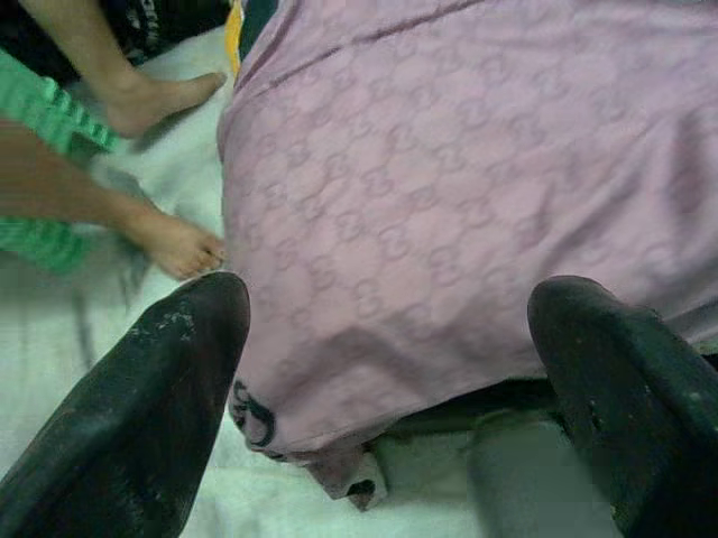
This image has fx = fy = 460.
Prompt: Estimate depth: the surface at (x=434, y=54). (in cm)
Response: Roughly 22.2 cm

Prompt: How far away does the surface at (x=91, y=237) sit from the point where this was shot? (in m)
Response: Roughly 0.870 m

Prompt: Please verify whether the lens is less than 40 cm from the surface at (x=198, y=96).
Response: No

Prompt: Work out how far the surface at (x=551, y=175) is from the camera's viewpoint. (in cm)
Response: Roughly 17.4 cm

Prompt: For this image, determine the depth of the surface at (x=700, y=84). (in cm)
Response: Roughly 17.3 cm

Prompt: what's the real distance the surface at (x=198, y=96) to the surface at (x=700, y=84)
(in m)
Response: Roughly 0.907 m

